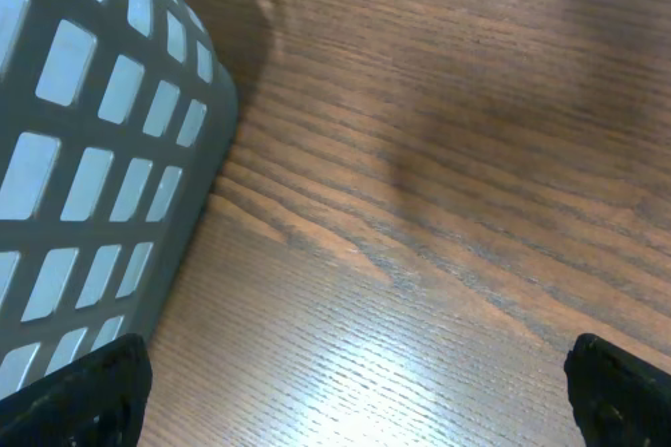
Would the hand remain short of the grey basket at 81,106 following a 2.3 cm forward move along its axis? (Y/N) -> Y
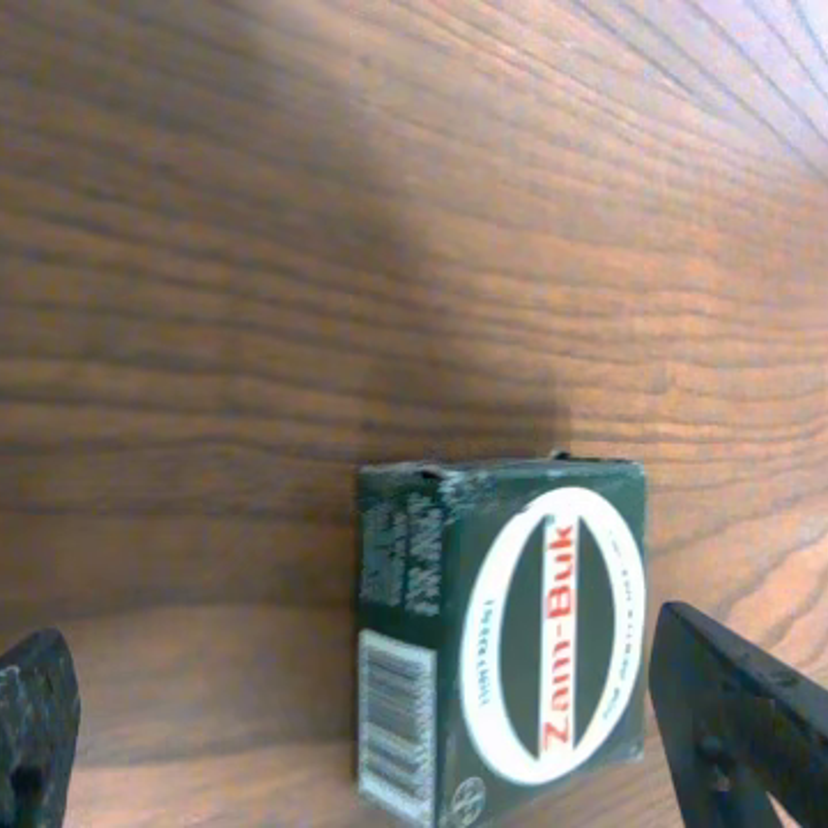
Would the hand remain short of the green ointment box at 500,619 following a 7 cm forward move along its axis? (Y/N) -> N
